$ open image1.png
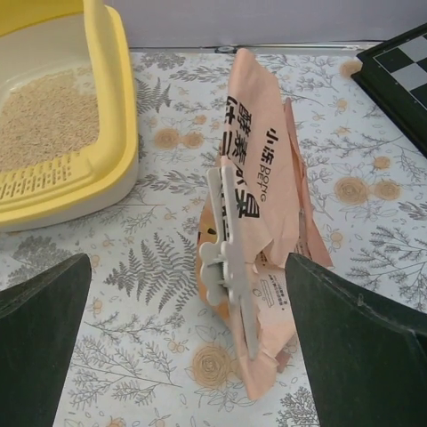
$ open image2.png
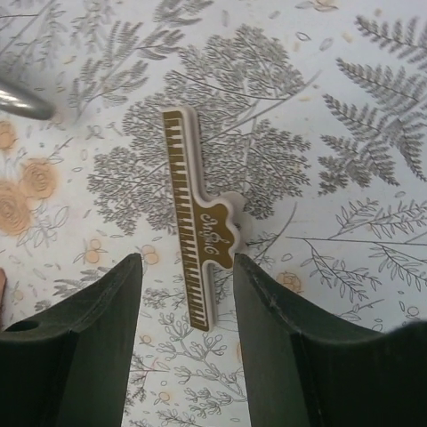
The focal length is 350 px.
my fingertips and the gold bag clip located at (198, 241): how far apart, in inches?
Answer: 2.7
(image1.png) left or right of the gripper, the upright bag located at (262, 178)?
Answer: right
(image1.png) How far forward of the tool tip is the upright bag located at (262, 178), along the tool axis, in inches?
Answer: 5.6
